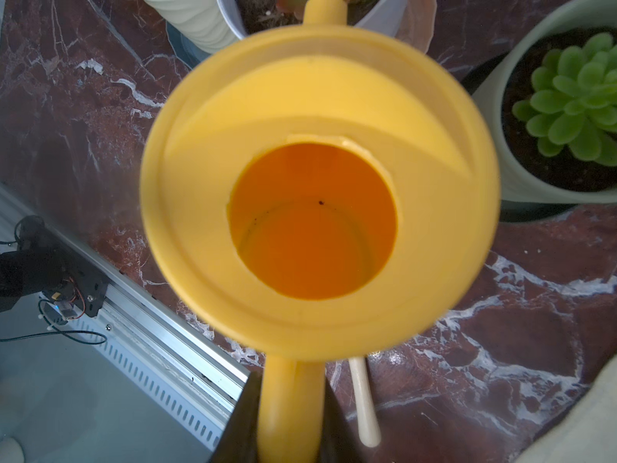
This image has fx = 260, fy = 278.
Is it pixel (x=194, y=250) or pixel (x=577, y=330) that's farther from the camera?
Options: pixel (x=194, y=250) | pixel (x=577, y=330)
pixel (x=577, y=330)
Is it pixel (x=477, y=222) or pixel (x=520, y=245) that's farther from the camera?
Options: pixel (x=520, y=245) | pixel (x=477, y=222)
pixel (x=520, y=245)
Is it pixel (x=575, y=60) or pixel (x=509, y=313) that's farther from the camera?
Options: pixel (x=575, y=60) | pixel (x=509, y=313)
pixel (x=509, y=313)
Camera distance of pixel (x=585, y=86)?
Options: 100 millimetres | 152 millimetres
152 millimetres
